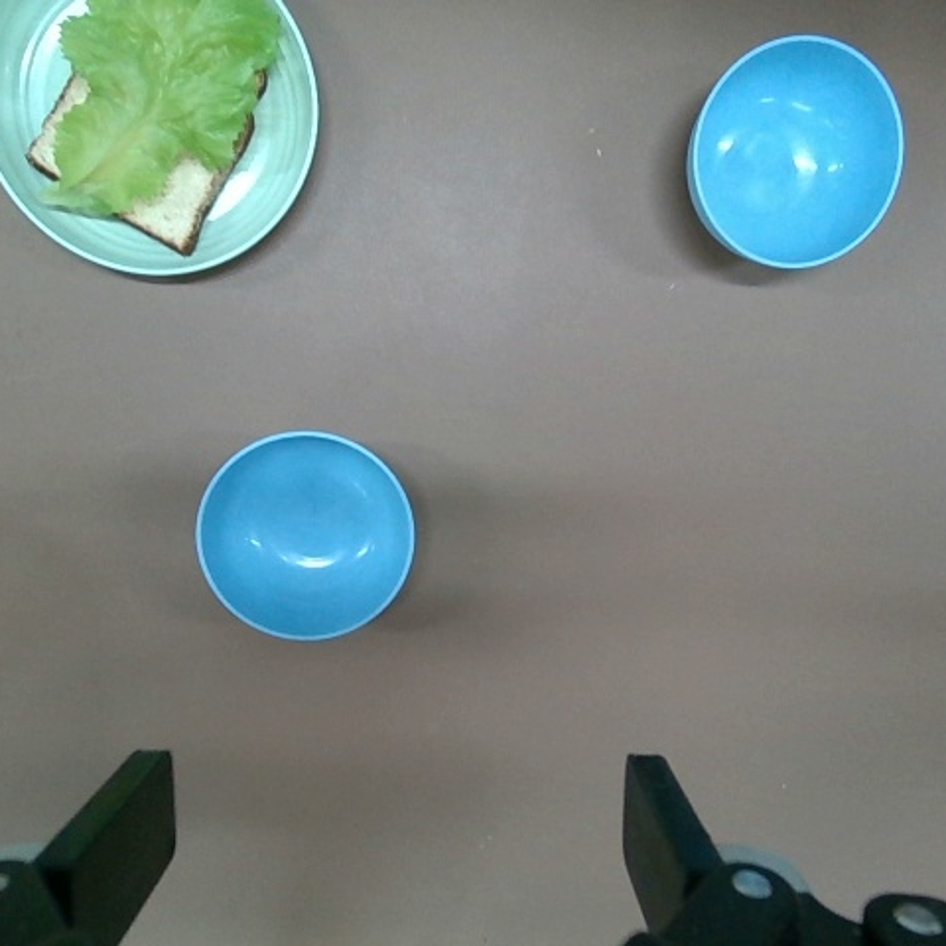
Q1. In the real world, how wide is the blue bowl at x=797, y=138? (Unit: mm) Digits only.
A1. 132

